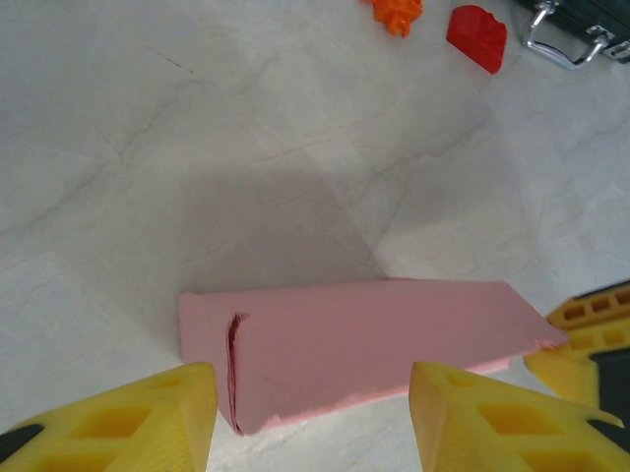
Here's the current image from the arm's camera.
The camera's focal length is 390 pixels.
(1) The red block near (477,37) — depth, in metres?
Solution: 0.331 m, roughly.
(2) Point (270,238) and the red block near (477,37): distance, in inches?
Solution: I'd say 10.1 in.
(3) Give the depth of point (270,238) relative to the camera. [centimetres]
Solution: I'd estimate 25.2 cm.
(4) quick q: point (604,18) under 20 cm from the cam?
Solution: nope
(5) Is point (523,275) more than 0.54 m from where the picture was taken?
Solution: nope
